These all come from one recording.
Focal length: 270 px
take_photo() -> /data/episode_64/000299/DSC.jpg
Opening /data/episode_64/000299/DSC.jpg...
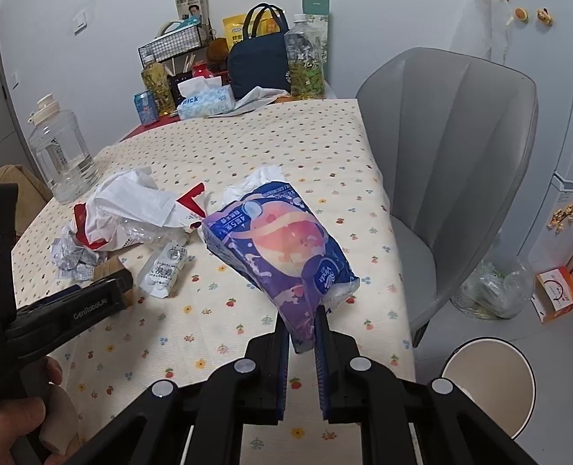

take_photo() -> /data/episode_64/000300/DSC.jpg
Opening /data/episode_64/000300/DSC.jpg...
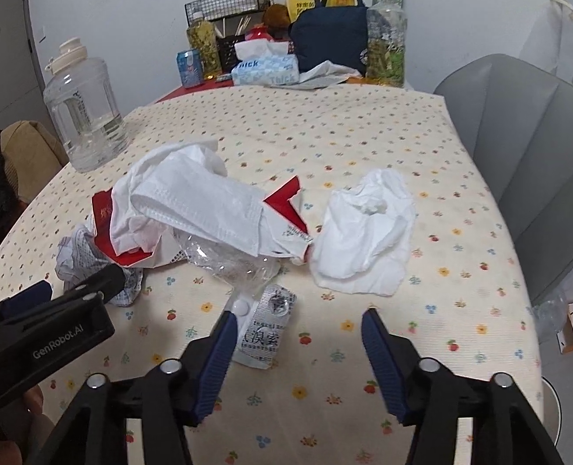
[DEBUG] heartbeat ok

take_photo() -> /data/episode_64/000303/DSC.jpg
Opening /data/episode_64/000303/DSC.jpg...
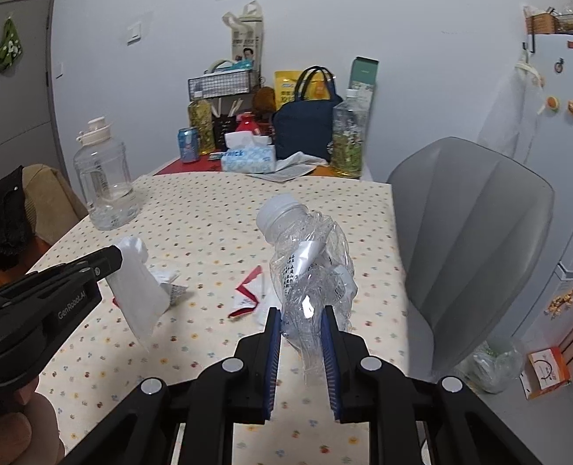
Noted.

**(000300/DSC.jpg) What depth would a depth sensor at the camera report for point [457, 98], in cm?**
45.8 centimetres

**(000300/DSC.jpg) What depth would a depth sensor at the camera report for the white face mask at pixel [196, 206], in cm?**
13.9 centimetres

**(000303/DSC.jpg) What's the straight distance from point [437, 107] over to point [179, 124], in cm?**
112.3 centimetres

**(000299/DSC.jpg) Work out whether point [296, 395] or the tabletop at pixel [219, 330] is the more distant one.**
The tabletop at pixel [219, 330]

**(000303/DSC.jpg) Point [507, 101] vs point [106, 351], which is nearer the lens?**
Point [106, 351]

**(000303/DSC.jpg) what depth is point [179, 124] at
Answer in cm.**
110.6 centimetres

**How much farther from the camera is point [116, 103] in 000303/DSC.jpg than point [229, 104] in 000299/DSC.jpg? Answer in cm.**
48.2 centimetres

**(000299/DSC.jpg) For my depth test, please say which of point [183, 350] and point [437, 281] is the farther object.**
Point [437, 281]

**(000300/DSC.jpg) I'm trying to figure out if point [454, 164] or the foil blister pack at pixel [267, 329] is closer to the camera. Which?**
The foil blister pack at pixel [267, 329]

